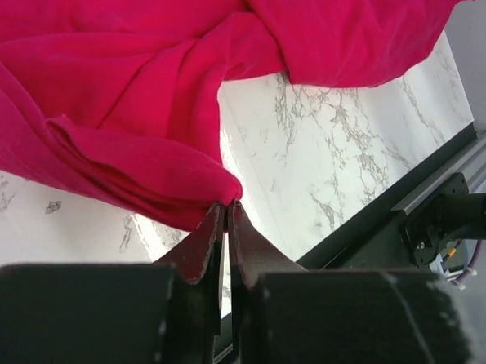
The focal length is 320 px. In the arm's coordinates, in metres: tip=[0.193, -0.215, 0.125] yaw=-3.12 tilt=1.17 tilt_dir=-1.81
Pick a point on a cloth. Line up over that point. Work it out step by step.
Cloth: at (95, 70)
Spot straight below the gripper: (150, 221)
Offset right in the picture ≈ -0.053 m
Offset up in the picture ≈ 0.097 m
Picture right, in the arm's axes = (cos(yaw), sin(yaw)) = (cos(-3.12), sin(-3.12)) = (-1.000, -0.022)
Picture up, in the arm's axes = (-sin(yaw), cos(yaw)) = (0.022, -1.000)
Move = offset right × picture right + offset up × picture up = -0.053 × (-1.000, -0.022) + 0.097 × (0.022, -1.000) = (0.055, -0.096) m
New position = tip + move = (0.193, -0.215) + (0.055, -0.096) = (0.248, -0.311) m
Distance to move = √(0.055² + (-0.096)²) = 0.111 m
Already lined up (within 0.02 m)? 0.111 ≥ 0.02, so no
